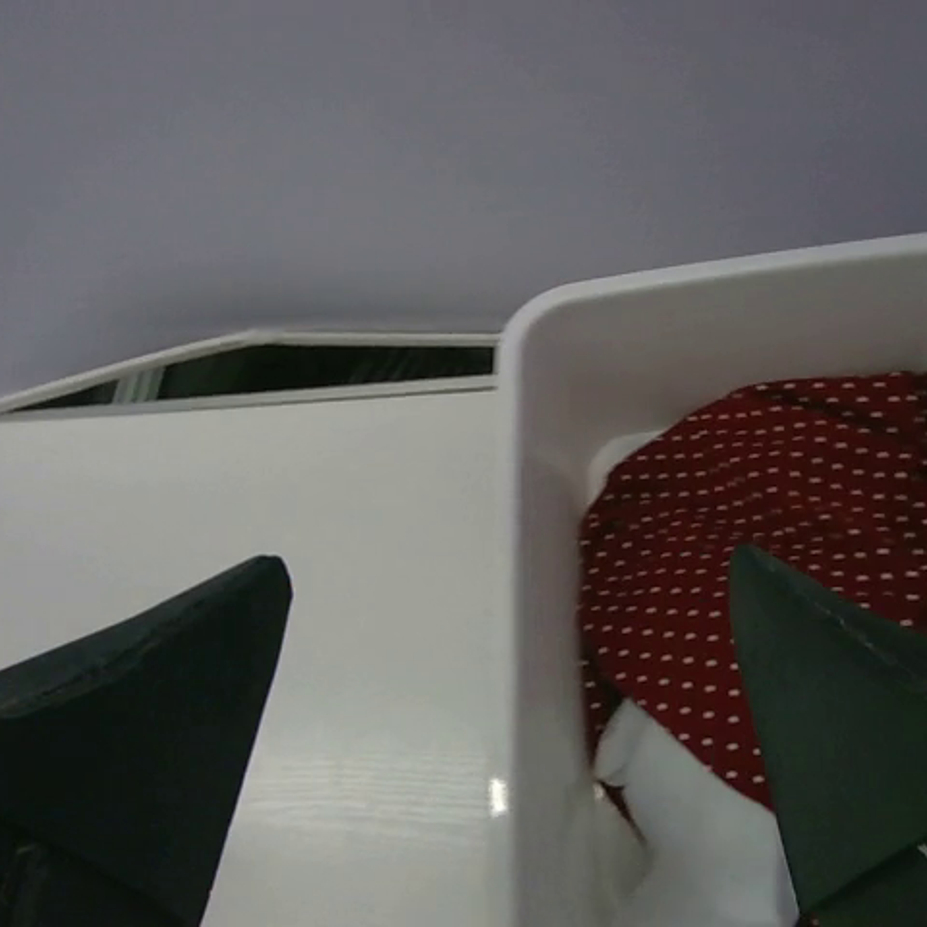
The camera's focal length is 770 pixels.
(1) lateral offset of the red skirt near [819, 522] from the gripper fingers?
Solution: 17 cm to the right
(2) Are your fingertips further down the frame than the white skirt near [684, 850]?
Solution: no
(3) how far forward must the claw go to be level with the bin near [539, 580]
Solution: approximately 13 cm
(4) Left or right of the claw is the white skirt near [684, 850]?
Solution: right
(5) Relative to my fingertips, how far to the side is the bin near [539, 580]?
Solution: 1 cm to the right
